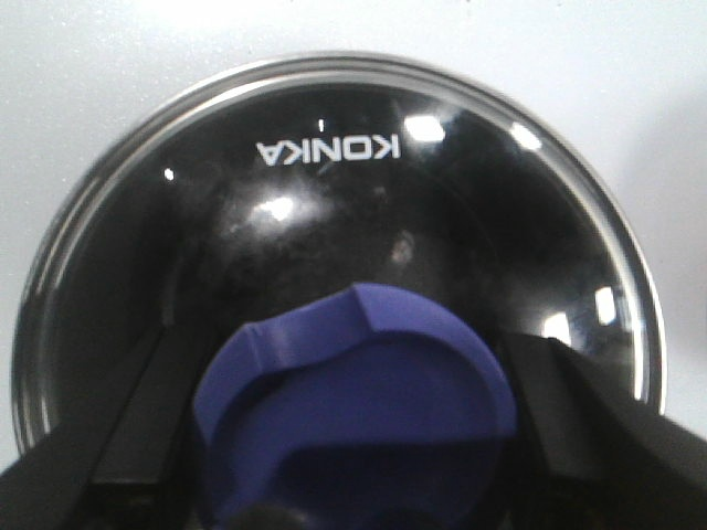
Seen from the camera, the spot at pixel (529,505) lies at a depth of 0.083 m.
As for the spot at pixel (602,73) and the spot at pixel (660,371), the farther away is the spot at pixel (602,73).
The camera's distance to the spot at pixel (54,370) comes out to 0.134 m.
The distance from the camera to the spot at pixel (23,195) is 0.233 m.
